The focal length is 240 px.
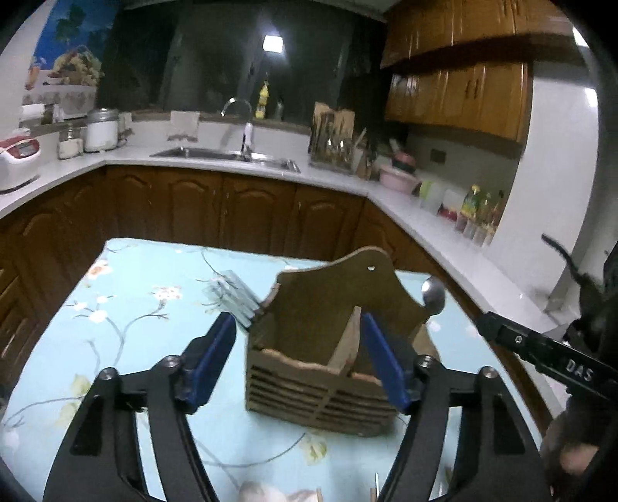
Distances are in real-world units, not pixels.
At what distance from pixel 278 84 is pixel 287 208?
1.032m

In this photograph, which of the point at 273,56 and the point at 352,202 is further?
the point at 273,56

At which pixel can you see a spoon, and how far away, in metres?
[433, 295], 0.189 metres

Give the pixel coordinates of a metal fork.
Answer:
[232, 295]

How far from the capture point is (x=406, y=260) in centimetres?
77.3

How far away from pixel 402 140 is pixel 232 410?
202.9 centimetres

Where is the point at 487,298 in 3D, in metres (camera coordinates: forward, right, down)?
(0.419, 0.441, 0.104)

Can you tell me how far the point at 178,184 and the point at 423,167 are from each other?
1.568 meters

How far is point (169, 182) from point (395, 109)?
4.922 feet

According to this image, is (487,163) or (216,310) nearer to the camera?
(216,310)

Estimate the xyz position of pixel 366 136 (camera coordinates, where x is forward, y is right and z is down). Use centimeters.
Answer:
(140.6, 45.5, -78.0)

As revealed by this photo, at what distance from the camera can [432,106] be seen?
3.157 ft

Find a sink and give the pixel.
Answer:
(228,155)

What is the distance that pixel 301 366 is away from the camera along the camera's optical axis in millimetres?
154

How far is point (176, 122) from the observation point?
1296 millimetres

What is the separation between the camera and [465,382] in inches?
2.39

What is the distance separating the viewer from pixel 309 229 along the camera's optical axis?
122.6cm

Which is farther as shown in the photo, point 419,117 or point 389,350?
point 419,117

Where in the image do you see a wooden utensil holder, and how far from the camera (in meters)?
(317, 309), 0.204 meters

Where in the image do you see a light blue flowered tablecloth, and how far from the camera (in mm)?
(155, 301), 306 mm

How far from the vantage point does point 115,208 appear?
1028 mm

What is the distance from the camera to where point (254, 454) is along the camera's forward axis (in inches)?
6.50
